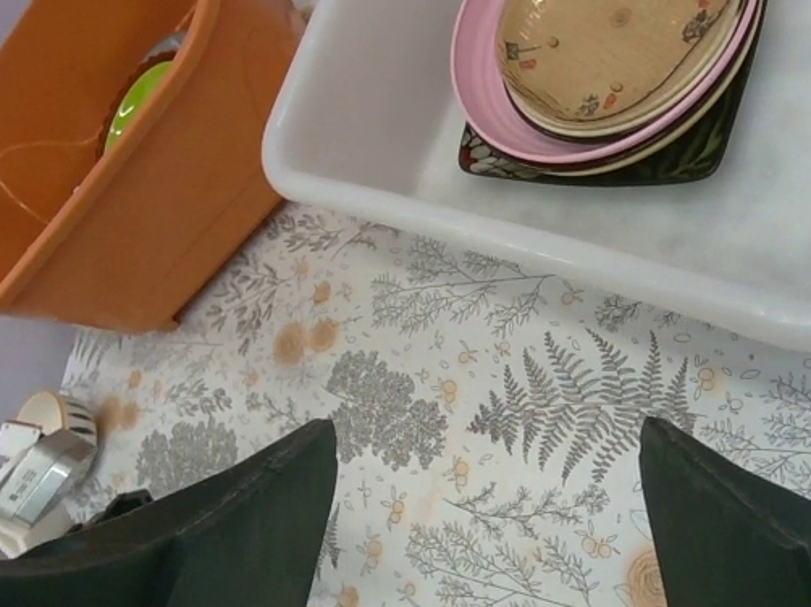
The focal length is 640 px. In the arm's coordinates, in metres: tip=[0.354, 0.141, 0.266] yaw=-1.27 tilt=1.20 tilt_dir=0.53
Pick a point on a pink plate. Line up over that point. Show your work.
Pink plate: at (490, 112)
Spot straight below the gripper: (716, 487)
Offset right in the picture ~ -0.107 m
Offset up in the picture ~ 0.238 m
Picture right, in the arm's axes = (cos(yaw), sin(yaw)) = (cos(-1.27), sin(-1.27)) = (0.296, -0.955)
Picture up, in the arm's axes = (-sin(yaw), cos(yaw)) = (0.955, 0.296)
Move = offset right * picture right + offset up * picture up = -0.107 * (0.296, -0.955) + 0.238 * (0.955, 0.296) = (0.196, 0.173) m
Target = tip + move = (0.354, 0.141) + (0.196, 0.173) = (0.550, 0.314) m
Length of the move = sqrt(0.196**2 + 0.173**2) = 0.261 m
Lined up before the move (within 0.02 m)? 0.261 >= 0.02, so no
